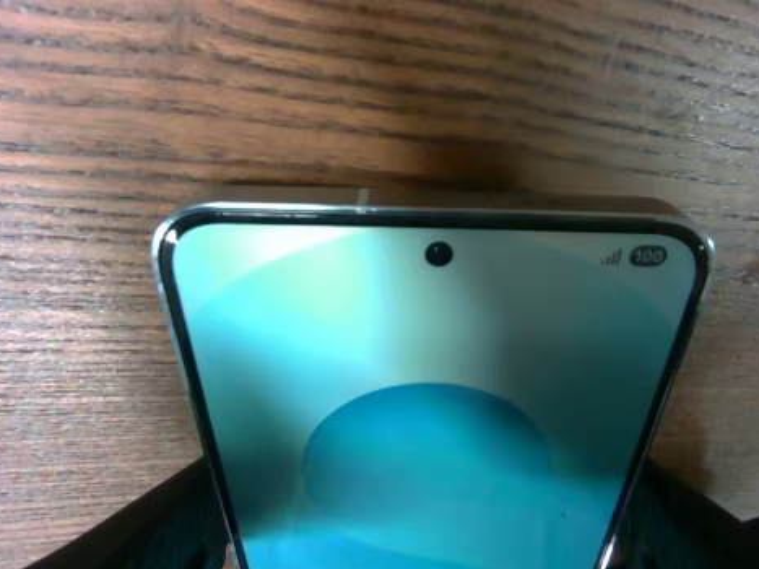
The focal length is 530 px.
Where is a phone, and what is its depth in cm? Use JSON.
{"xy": [433, 348], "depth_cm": 7.2}
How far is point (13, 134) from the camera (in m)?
0.063
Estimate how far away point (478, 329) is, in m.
0.071
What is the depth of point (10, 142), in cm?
6.3
